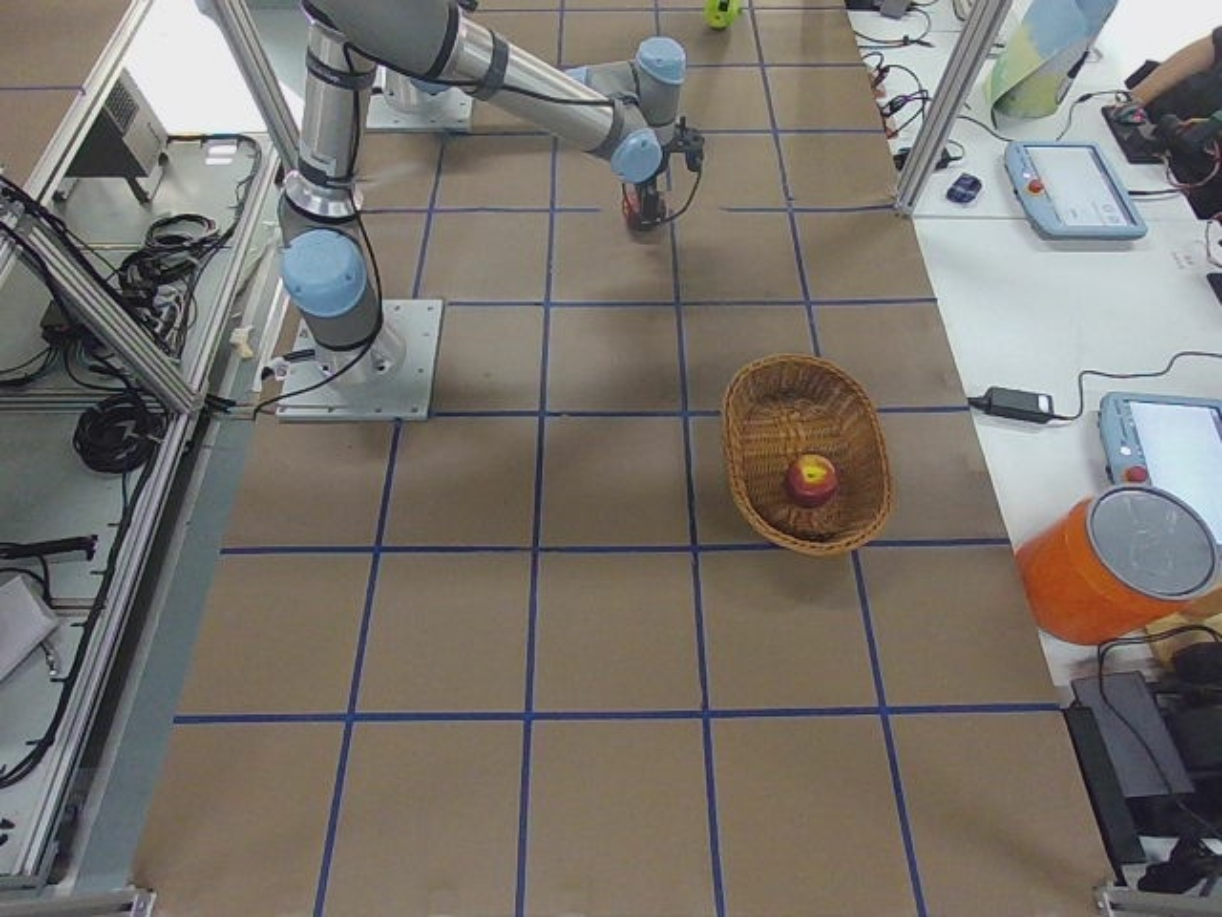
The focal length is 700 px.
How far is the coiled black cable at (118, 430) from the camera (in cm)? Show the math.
Endpoints: (92, 462), (143, 398)
Real size ≈ 20.8 cm
Size in the image = sqrt((143 - 92)^2 + (462 - 398)^2) = 82 px
Depth = focal length * real size / size in the image = 700 * 20.8 / 82 = 177.6 cm
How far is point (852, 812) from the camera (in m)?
0.884
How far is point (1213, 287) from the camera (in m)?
1.400
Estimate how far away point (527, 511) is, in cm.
109.1
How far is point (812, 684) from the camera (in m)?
0.959
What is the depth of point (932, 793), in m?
0.892
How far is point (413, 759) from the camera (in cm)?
92.1
